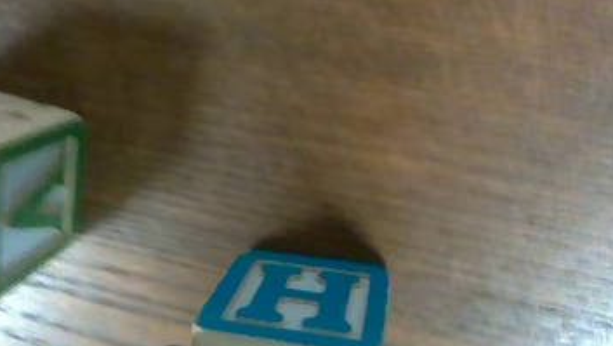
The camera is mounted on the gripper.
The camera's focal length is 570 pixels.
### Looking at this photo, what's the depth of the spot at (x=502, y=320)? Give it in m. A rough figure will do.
Close to 0.11 meters.

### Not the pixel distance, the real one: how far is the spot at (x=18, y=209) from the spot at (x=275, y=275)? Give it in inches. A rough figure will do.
roughly 2 inches

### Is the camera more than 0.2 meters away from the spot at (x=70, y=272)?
Nope.

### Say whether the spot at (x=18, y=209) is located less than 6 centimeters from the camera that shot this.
Nope.

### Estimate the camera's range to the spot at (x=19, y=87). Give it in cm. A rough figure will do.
It's 12 centimeters away.

